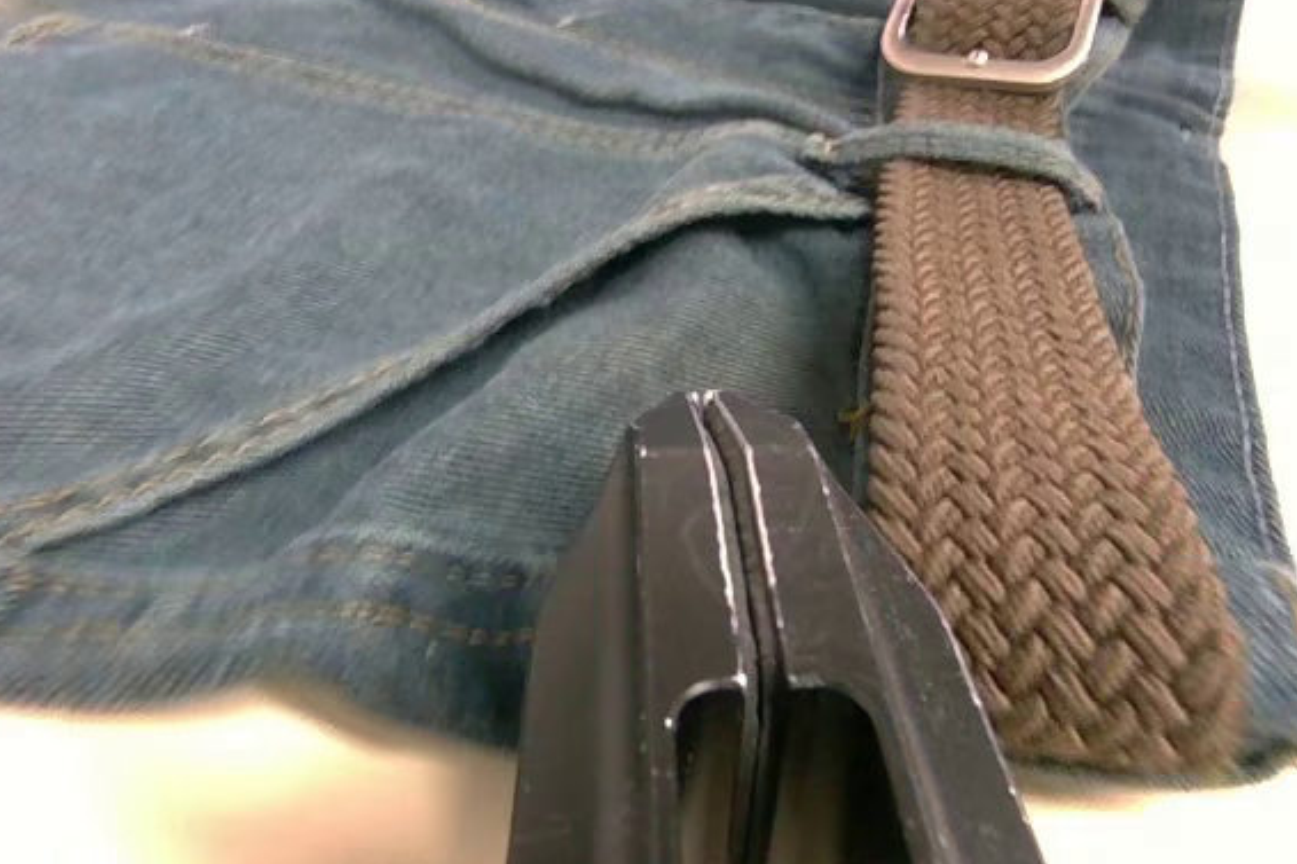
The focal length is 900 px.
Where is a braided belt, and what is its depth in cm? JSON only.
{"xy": [1025, 487], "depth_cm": 9.1}
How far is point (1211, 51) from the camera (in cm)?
20.6
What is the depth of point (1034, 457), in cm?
9.3
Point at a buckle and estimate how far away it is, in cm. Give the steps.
Pixel: (979, 72)
Edge pixels: (888, 22), (1094, 32)
Size in the image = sqrt((1094 - 888)**2 + (32 - 22)**2) = 206 px
Actual size ~ 3.7 cm
Depth = focal length * actual size / size in the image = 900 * 3.7 / 206 = 16.2 cm
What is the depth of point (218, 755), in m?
0.089
